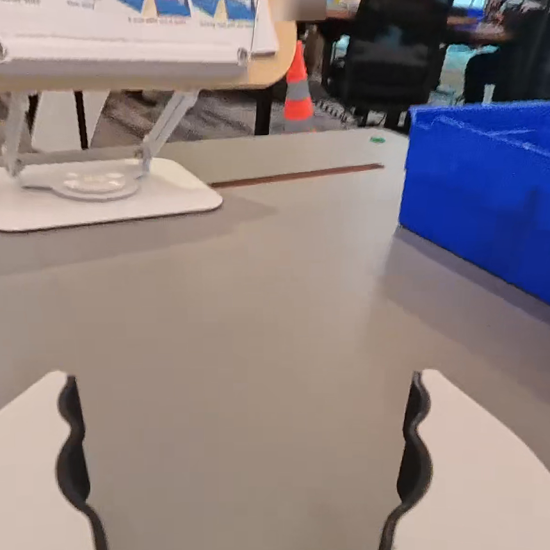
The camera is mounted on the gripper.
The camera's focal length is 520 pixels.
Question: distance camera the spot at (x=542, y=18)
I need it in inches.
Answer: About 124.6 inches.

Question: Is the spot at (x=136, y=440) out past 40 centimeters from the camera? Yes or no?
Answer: No.

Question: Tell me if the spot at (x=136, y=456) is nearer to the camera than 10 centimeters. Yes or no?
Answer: No.

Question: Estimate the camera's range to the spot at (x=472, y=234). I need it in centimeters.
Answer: About 48.1 centimeters.

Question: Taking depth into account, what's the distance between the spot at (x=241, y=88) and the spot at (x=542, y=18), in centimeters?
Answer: About 317.8 centimeters.

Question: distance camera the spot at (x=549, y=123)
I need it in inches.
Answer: About 24.7 inches.

